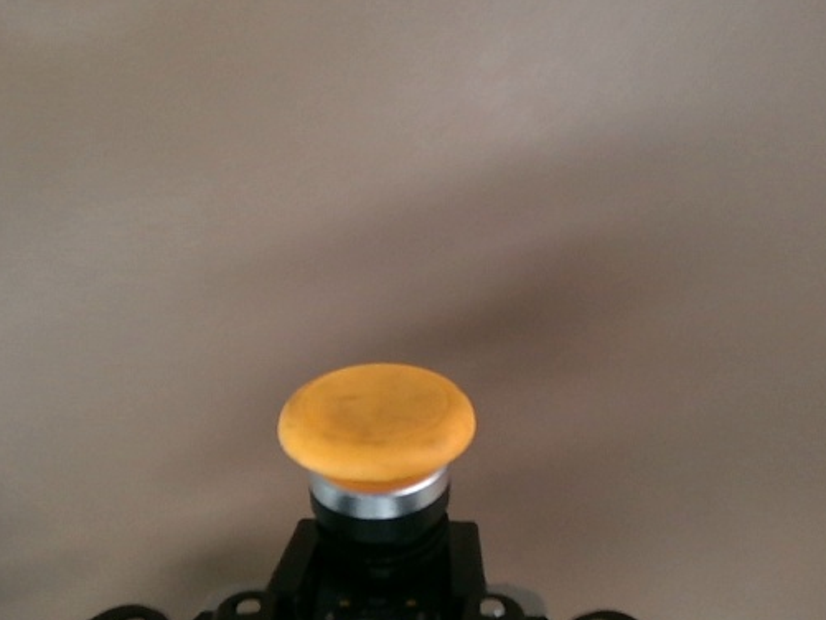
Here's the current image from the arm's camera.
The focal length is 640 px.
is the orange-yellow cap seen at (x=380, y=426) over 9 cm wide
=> no
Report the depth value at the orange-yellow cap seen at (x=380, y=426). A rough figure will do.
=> 13 cm
